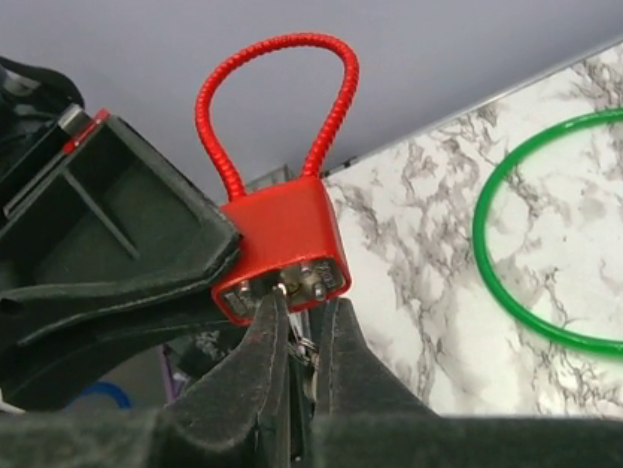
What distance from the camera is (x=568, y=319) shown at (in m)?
0.473

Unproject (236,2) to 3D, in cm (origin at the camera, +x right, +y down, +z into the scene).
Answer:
(-7.9, -24.3, 61.6)

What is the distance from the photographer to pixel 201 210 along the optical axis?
154mm

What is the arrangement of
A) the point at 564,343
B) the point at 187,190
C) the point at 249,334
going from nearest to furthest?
1. the point at 249,334
2. the point at 187,190
3. the point at 564,343

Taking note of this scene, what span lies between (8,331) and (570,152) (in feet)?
1.763

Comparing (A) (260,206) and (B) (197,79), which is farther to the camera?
(B) (197,79)

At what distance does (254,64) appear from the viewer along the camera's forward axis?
2.209 feet

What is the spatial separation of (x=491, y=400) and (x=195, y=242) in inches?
15.13

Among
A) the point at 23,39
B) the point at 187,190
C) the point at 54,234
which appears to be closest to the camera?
the point at 187,190

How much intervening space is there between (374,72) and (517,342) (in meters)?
0.363

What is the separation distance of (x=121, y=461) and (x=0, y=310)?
167 mm

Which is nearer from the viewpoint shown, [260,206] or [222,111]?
[260,206]

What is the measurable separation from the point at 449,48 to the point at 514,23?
0.259 ft

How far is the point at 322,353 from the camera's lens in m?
0.103

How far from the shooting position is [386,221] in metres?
0.640

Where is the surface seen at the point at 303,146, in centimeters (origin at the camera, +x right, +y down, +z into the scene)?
(-1.0, -11.4, 76.8)

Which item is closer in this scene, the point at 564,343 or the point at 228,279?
the point at 228,279

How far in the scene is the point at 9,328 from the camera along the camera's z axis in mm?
183

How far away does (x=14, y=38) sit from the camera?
0.624m

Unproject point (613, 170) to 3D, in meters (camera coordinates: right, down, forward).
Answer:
(0.284, -0.060, 0.536)

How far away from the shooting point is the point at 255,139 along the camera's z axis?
752 mm

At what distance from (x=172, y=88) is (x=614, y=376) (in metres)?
0.540

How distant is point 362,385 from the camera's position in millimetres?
88
